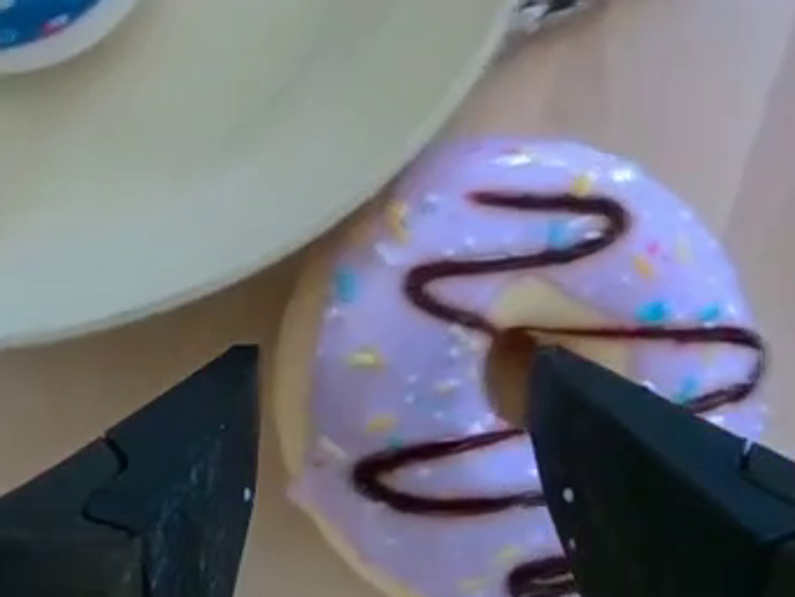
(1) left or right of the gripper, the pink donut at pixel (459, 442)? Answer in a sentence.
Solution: For alignment with the pink donut at pixel (459, 442), the direction of travel is right.
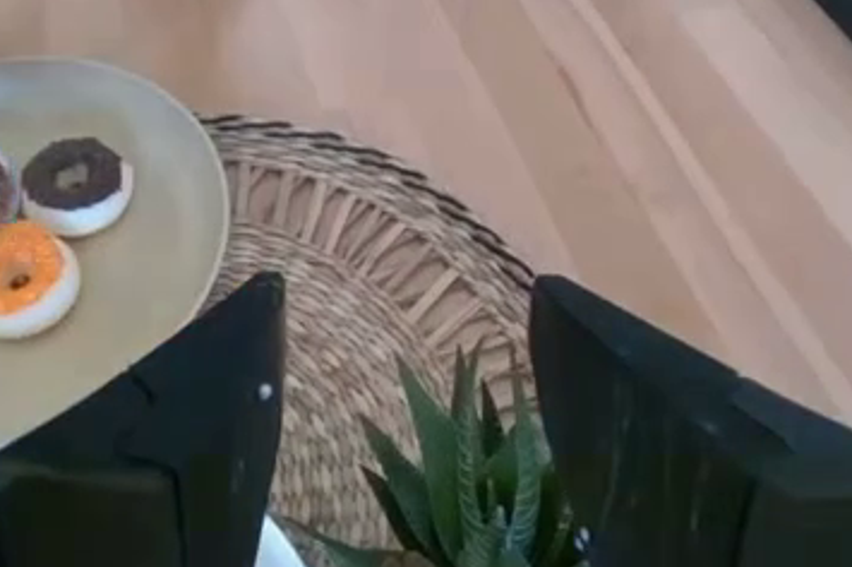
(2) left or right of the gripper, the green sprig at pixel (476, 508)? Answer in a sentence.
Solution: For alignment with the green sprig at pixel (476, 508), the direction of travel is right.
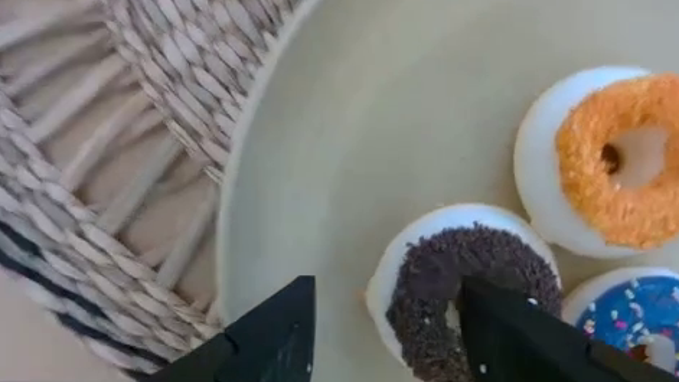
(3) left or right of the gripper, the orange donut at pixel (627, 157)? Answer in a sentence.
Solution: For alignment with the orange donut at pixel (627, 157), the direction of travel is right.
